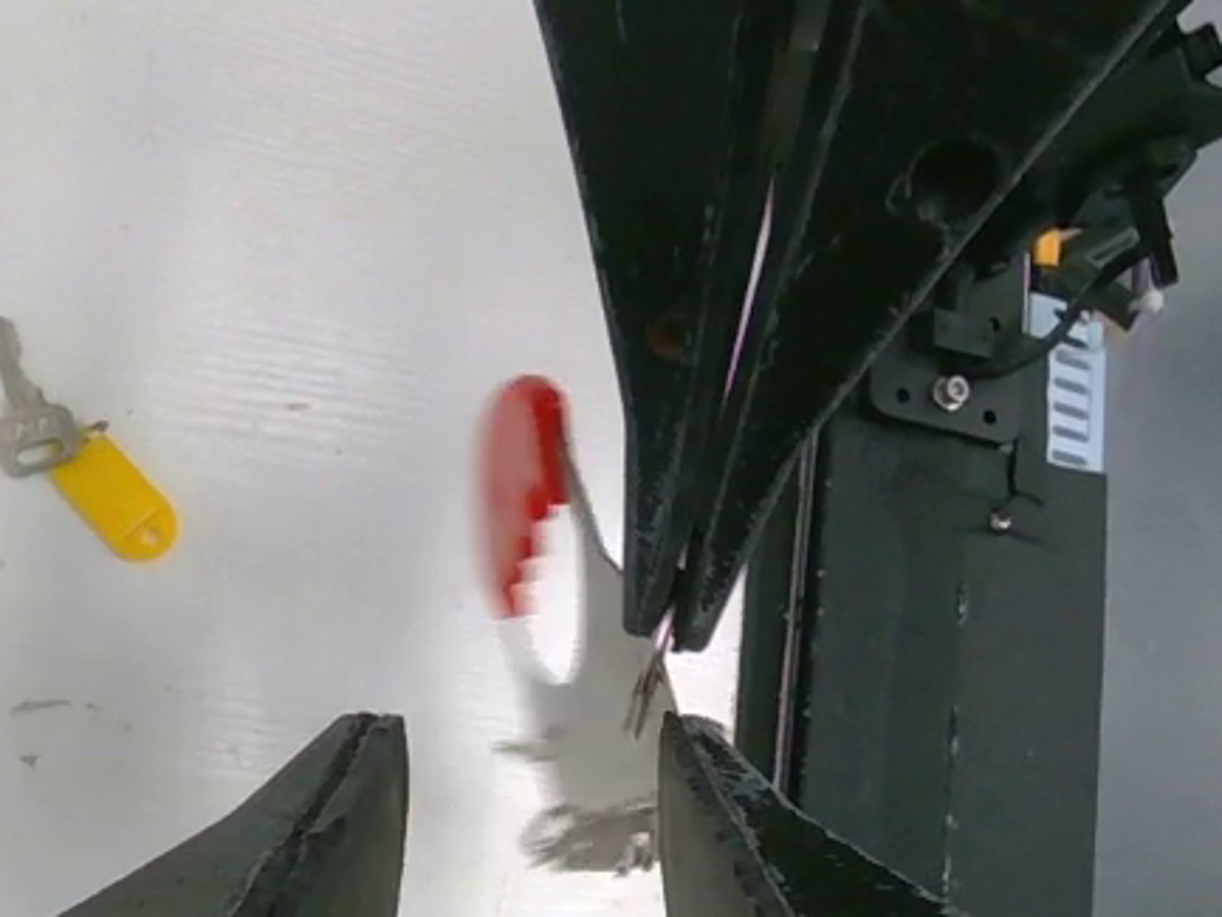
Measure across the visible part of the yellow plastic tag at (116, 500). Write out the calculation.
Physical size ≈ 4.0 cm
Opposite edges: (75, 458), (164, 548)
Apparent size = √((164 - 75)² + (548 - 458)²) = 127 px
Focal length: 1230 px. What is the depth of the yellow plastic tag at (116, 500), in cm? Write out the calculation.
Distance from the camera = focal length · physical size / apparent size = 1230 · 4.0 / 127 = 38.7 cm
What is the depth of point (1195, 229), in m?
0.541
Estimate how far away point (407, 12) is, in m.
0.448
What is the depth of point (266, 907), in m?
0.087
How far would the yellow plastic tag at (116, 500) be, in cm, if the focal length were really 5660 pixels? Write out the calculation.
Distance from the camera = focal length · physical size / apparent size = 5660 · 4.0 / 127 = 178.3 cm
